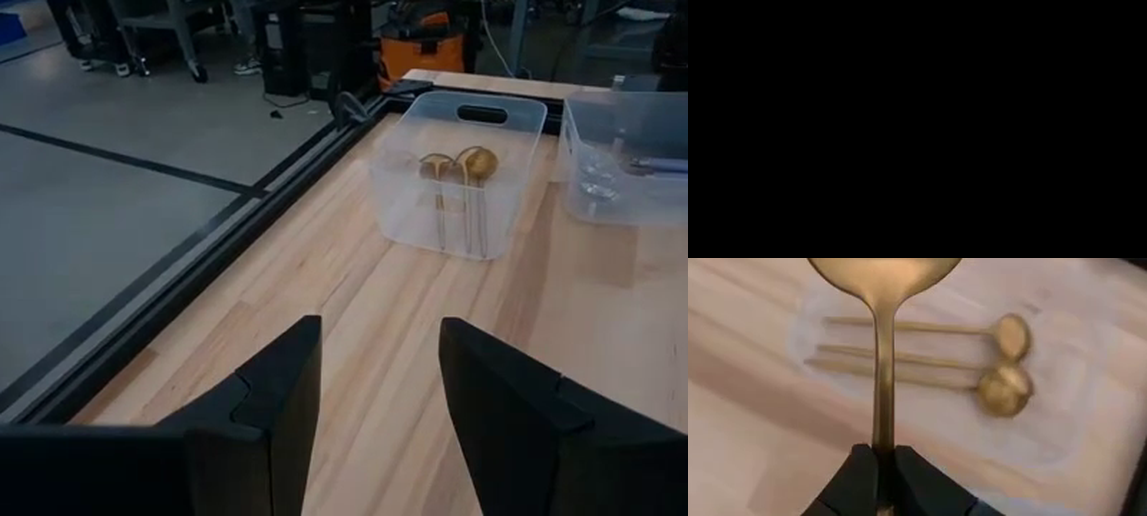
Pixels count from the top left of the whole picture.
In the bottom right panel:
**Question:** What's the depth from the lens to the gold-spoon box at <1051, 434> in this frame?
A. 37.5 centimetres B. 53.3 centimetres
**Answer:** A.

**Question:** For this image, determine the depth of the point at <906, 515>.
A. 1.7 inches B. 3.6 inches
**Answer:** B.

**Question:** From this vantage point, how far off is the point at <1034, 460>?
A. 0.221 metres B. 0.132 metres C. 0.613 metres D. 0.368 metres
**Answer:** D.

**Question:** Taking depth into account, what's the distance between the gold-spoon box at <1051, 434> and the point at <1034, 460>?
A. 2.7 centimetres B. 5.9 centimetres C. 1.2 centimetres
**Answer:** A.

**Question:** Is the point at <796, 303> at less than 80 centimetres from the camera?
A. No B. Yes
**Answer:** B.

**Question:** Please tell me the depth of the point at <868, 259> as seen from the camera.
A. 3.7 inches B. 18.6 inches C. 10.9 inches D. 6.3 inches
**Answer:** A.

